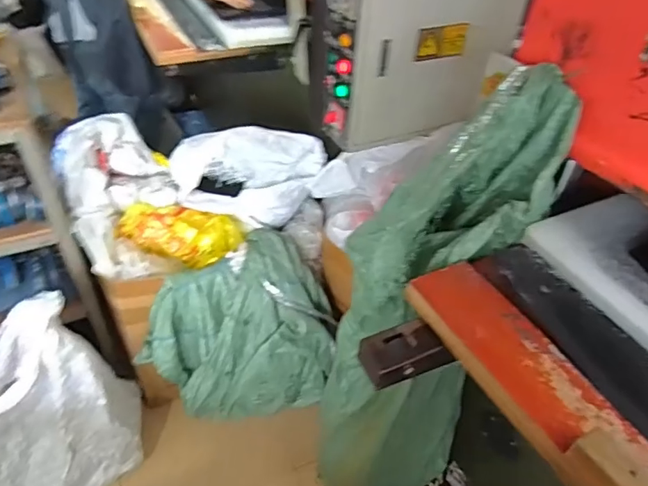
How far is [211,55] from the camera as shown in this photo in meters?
1.428

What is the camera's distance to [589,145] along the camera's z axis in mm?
736

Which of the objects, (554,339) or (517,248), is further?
(517,248)

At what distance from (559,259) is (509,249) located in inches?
3.39

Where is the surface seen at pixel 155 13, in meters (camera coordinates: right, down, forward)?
(-0.541, -0.736, 1.598)

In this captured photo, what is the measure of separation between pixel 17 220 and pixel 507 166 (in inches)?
46.53

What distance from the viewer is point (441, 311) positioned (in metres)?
0.672

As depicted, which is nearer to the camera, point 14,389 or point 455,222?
point 455,222

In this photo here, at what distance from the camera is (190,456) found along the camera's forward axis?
1.400m

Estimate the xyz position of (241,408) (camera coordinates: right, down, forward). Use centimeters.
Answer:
(-24.1, 48.6, 140.6)

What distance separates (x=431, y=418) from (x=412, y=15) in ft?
3.035

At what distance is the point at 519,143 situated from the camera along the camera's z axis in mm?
792

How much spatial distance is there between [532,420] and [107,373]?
1.163 metres

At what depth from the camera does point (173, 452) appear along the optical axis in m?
1.413

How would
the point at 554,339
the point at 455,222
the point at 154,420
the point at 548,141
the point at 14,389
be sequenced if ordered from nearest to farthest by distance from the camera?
the point at 554,339
the point at 548,141
the point at 455,222
the point at 14,389
the point at 154,420

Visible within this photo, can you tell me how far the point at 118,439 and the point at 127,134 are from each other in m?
0.863

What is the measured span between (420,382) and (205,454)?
718mm

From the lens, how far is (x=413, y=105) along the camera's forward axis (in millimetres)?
1292

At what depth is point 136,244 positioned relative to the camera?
4.406 feet

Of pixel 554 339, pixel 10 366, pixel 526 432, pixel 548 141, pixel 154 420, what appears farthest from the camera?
pixel 154 420

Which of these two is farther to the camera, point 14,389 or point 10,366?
point 10,366

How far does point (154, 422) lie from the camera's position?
1619 millimetres

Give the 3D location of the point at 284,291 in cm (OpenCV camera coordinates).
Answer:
(-11.2, 13.8, 135.6)
